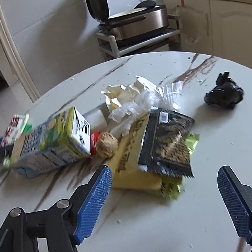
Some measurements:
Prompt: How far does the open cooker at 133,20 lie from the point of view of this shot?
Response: 76.9 centimetres

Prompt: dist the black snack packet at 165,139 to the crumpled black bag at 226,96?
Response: 10.0 centimetres

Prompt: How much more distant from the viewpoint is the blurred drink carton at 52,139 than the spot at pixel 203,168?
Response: 2.9 centimetres

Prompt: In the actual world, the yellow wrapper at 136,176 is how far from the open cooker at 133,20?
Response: 83.1 centimetres

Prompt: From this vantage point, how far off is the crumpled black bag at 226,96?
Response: 18.6 centimetres

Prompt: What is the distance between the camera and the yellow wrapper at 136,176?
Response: 15.5 centimetres

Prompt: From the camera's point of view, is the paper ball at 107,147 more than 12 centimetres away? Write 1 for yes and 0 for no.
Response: 1

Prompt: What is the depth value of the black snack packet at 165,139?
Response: 15.7 centimetres

